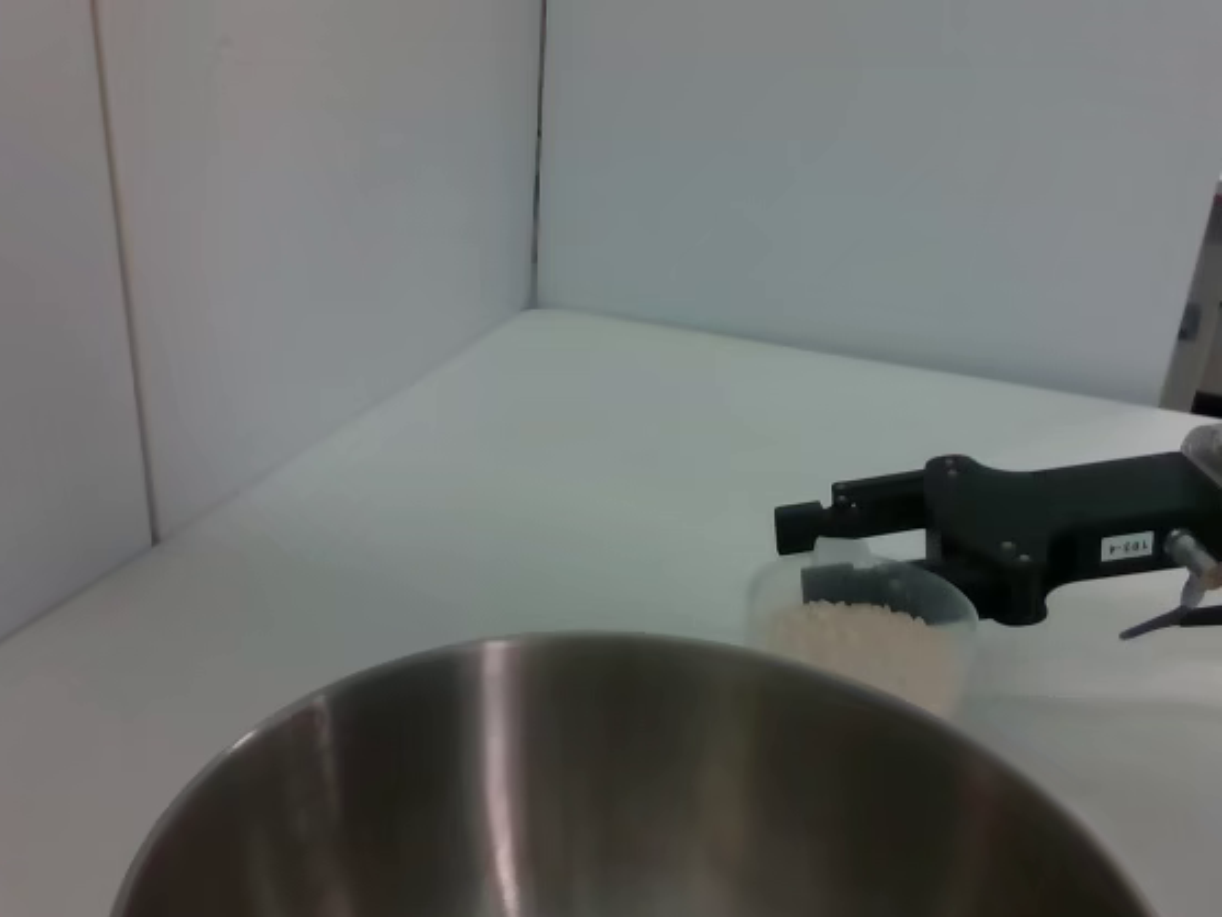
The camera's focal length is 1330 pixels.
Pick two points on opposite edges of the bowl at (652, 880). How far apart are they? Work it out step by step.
Real size ≈ 21.7 cm
Edges: (145, 843), (1098, 843)
Apparent size = 1098 − 145 = 953 px
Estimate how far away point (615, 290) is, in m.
0.888
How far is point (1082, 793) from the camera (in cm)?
46.3
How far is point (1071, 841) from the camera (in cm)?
31.8
